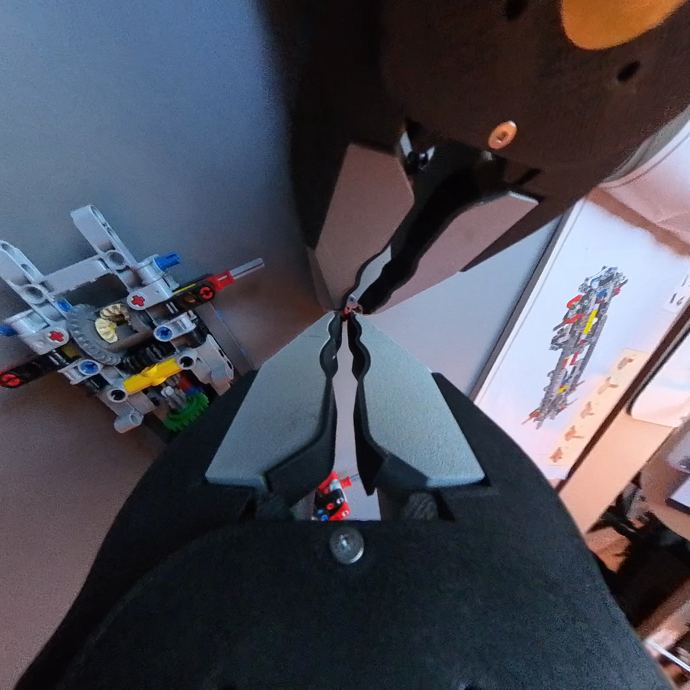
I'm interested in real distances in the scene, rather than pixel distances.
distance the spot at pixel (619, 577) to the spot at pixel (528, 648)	85.4 inches.
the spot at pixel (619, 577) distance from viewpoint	55.0 inches.
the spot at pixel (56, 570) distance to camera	7.4 inches.
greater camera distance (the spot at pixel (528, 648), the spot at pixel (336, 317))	The spot at pixel (336, 317).
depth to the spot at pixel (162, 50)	4.2 inches.
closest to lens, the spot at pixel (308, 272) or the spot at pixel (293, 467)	The spot at pixel (293, 467).
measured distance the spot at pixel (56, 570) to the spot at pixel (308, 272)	9.9 inches.
